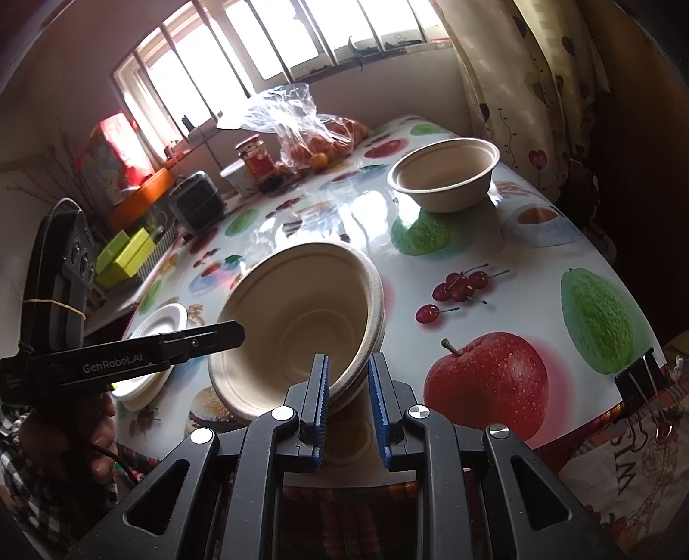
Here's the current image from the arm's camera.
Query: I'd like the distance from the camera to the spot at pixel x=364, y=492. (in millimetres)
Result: 131 mm from the camera.
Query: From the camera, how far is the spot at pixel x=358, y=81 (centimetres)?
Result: Maybe 57.6 cm.
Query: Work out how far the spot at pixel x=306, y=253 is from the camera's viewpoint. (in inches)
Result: 7.7 in, roughly.
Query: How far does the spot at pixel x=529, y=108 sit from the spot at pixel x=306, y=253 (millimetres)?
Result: About 536 mm, straight-line.
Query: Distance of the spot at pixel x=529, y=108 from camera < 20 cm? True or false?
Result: False
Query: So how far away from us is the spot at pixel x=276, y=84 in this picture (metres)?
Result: Depth: 0.639 m.
